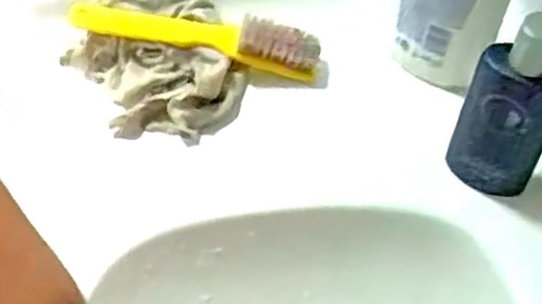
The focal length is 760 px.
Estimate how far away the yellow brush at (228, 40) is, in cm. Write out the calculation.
Edge pixels: (74, 3), (319, 60)
Actual span across the line of sight ~ 20.5 cm
Span in pixels = sqrt((319 - 74)**2 + (60 - 3)**2) = 252 px
Depth = focal length * actual span / span in pixels = 760 * 20.5 / 252 = 61.8 cm
